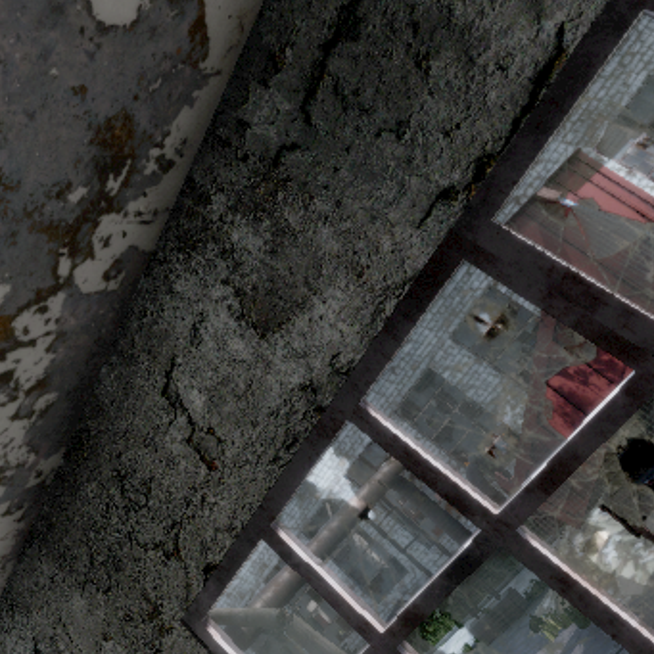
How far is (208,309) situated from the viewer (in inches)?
178

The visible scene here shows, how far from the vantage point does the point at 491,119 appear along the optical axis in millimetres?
3528

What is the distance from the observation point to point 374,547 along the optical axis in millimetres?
51631

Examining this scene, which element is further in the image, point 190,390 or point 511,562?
point 511,562

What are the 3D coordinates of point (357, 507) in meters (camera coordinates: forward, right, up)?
(18.04, 0.72, -5.17)

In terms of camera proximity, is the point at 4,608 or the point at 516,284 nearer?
the point at 516,284

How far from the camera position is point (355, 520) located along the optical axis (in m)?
17.7

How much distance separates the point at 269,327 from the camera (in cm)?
432

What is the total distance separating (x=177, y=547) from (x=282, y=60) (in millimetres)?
3888

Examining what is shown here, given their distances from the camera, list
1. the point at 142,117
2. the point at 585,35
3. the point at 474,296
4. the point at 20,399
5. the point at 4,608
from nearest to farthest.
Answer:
the point at 585,35 < the point at 142,117 < the point at 20,399 < the point at 4,608 < the point at 474,296

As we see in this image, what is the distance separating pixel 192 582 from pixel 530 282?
358 centimetres

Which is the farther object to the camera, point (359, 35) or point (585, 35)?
point (359, 35)

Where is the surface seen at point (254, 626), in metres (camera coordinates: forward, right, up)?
(12.14, -1.53, -5.95)

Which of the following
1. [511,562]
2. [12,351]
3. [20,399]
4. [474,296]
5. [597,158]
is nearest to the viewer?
[12,351]

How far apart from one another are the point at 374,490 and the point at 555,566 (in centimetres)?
1576

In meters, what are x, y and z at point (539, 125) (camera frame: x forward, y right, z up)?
(3.48, 1.08, 1.06)

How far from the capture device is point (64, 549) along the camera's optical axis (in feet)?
18.8

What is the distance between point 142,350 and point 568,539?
13.3 metres

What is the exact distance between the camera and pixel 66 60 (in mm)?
2904

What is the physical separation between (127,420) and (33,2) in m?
3.40

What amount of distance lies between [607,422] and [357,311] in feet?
4.89

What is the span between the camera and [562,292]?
11.8 ft

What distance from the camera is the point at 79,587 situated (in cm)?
574
